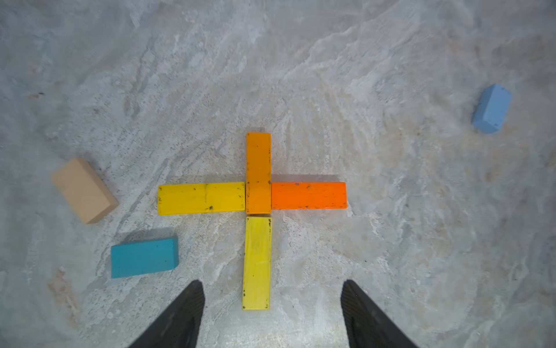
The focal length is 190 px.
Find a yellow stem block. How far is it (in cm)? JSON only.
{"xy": [256, 262], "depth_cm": 20.6}
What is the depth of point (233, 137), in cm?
23.2
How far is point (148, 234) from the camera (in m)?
0.209
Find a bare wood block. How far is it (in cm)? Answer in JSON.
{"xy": [84, 190], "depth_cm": 19.4}
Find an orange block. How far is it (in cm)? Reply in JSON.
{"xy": [309, 195], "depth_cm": 22.1}
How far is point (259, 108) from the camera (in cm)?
24.0
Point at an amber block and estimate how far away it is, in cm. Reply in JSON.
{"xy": [258, 172], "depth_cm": 21.6}
